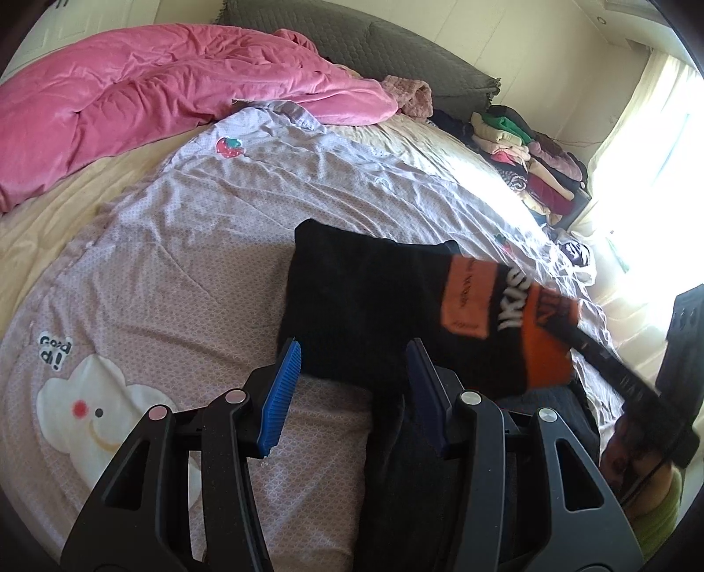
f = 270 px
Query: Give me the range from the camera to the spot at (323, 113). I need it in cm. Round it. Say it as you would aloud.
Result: sixty-six centimetres
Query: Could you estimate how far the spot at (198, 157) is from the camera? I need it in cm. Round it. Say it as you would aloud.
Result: thirty-three centimetres
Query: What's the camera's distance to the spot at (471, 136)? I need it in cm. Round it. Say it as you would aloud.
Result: one hundred sixty-three centimetres
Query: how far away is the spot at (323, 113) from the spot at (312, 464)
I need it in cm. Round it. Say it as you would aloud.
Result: seventy-nine centimetres
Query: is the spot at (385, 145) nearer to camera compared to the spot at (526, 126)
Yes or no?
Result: yes
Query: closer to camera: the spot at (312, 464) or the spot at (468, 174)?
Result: the spot at (312, 464)
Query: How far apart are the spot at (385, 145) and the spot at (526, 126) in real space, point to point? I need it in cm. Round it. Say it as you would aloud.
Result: one hundred forty-eight centimetres
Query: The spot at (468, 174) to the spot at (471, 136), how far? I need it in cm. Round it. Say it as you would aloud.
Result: one hundred one centimetres
